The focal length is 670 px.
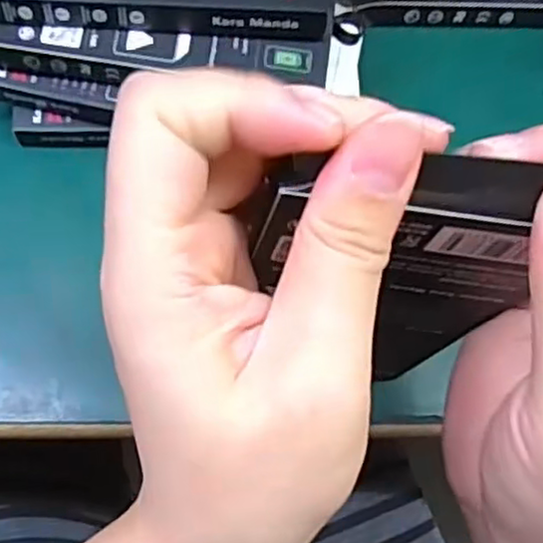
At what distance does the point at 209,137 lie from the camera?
140mm

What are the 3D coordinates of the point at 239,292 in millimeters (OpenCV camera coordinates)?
(-8, 5, 147)

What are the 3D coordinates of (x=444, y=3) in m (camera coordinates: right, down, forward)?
(0.076, -0.121, 0.342)

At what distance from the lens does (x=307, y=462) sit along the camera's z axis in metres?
0.139

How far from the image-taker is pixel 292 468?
139 mm

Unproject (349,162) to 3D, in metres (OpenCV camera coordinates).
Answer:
(0.015, -0.021, 0.145)

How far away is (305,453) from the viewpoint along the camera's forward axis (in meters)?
0.138

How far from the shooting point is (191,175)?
14.1 centimetres

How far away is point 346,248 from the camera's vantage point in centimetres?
14.4

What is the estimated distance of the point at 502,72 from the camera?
34.9cm

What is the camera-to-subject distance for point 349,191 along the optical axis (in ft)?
0.476

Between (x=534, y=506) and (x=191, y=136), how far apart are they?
11.7cm

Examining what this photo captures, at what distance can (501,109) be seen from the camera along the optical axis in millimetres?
344
